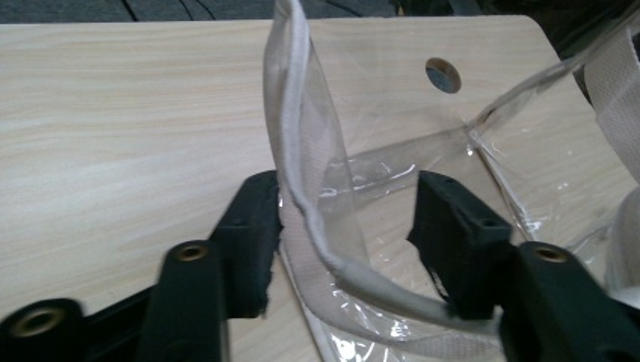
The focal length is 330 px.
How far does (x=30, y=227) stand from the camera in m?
0.196

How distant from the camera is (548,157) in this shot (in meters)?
0.391

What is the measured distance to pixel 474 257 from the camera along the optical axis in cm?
7.0

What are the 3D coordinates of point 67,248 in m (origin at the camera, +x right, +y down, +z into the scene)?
(-0.155, 0.041, 0.199)

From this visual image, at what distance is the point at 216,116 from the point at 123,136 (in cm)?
6.8

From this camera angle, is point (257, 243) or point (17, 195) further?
point (17, 195)

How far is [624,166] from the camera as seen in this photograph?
441 mm

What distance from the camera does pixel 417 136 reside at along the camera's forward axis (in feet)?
1.083

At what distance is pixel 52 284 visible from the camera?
0.190 meters

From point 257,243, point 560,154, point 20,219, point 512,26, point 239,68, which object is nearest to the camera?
point 257,243

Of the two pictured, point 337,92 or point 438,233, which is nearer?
point 438,233

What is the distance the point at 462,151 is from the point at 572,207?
15.6 cm

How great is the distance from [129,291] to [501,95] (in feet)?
1.425

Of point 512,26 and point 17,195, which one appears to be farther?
point 512,26

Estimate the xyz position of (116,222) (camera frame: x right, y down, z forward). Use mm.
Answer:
(-133, 27, 213)

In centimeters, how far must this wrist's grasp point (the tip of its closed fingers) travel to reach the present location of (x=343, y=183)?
16.5

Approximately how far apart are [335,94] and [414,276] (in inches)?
7.08

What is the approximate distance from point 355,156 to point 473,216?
22.4cm

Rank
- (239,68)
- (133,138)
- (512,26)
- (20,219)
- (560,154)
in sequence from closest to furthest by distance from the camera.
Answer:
(20,219)
(133,138)
(239,68)
(560,154)
(512,26)

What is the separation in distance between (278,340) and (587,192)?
0.405 metres

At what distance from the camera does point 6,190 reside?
0.199 meters

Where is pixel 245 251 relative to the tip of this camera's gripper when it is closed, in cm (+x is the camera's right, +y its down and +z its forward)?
(-2.5, 0.7, -4.4)

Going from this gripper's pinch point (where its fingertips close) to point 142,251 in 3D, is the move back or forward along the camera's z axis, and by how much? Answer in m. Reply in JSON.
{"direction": "forward", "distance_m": 0.098}

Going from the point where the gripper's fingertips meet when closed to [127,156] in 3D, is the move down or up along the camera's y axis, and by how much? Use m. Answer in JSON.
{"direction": "up", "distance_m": 0.025}

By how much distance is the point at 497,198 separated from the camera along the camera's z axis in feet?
1.111

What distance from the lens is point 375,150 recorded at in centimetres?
30.6

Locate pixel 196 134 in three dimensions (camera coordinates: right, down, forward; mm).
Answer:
(-95, -36, 253)
